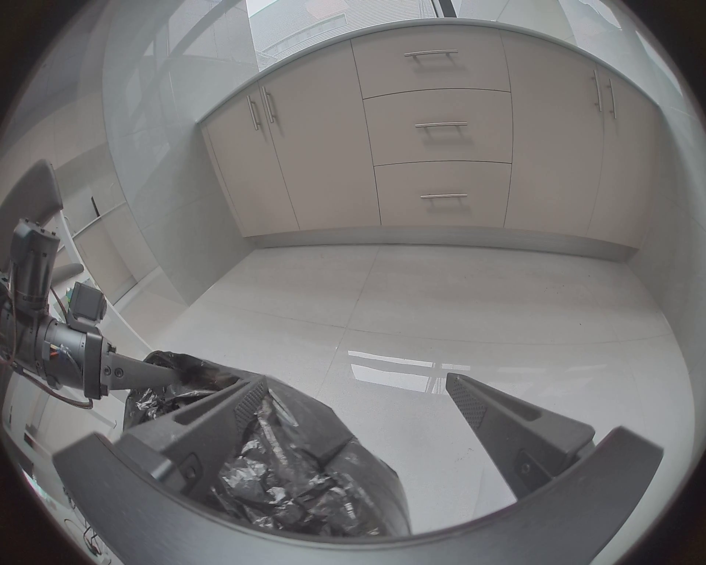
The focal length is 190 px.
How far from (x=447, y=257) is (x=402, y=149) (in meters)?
0.408

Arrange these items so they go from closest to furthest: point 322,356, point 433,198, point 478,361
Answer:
1. point 478,361
2. point 322,356
3. point 433,198

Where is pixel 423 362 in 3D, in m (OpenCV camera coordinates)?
(0.150, 0.171, 0.374)

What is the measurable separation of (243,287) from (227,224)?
404mm

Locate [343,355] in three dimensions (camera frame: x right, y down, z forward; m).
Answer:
(-0.023, 0.172, 0.428)

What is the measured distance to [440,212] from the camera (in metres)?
0.599

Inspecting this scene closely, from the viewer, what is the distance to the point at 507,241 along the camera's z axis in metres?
0.611

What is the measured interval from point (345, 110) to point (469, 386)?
72.6 cm

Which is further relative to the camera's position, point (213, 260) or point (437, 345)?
point (213, 260)

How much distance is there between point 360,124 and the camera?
49.6 centimetres

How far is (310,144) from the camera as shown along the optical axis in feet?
1.911

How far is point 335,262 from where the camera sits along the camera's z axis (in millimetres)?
777

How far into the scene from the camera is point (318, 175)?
0.653 metres

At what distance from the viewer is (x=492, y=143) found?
402 millimetres

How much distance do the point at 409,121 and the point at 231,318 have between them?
2.869 feet

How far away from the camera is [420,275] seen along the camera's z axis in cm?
60.9

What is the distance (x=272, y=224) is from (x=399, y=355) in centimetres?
82.0

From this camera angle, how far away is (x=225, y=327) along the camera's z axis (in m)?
0.572

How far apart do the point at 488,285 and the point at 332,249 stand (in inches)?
25.75

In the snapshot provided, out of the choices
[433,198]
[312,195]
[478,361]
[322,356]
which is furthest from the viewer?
[312,195]

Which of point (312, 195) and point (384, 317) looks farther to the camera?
point (312, 195)

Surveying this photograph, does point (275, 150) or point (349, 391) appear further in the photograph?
point (275, 150)

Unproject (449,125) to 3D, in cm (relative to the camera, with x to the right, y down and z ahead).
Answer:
(27.7, -45.2, 41.3)
